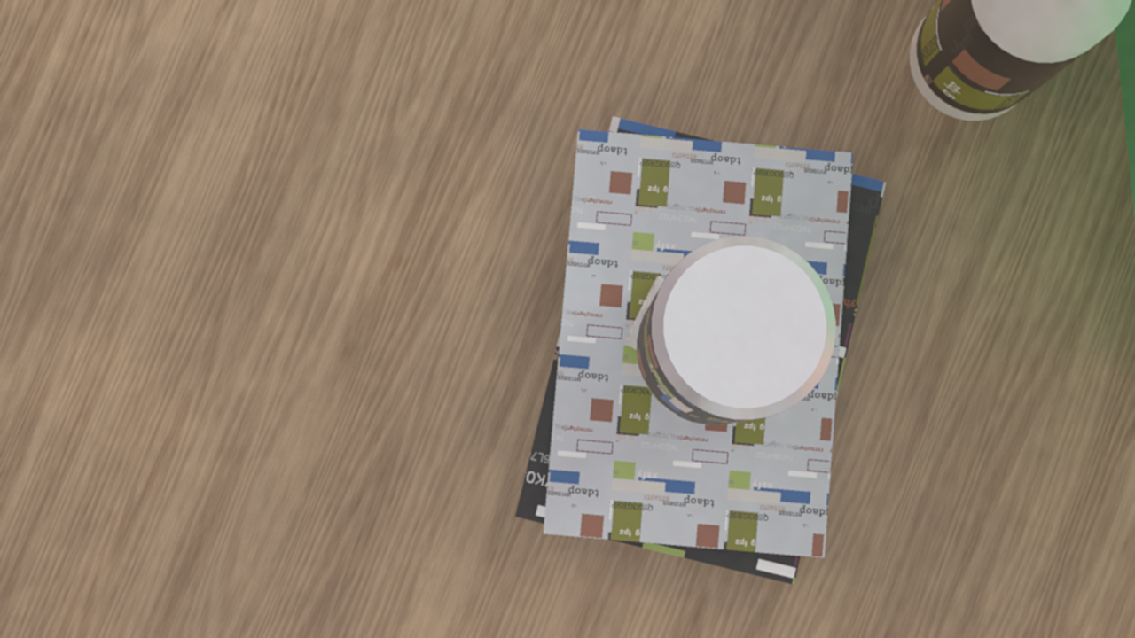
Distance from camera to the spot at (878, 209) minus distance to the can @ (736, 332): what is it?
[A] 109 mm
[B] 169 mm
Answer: B
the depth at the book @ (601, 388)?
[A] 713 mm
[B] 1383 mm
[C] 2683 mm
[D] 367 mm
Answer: A
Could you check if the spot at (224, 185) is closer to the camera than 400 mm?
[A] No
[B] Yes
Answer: A
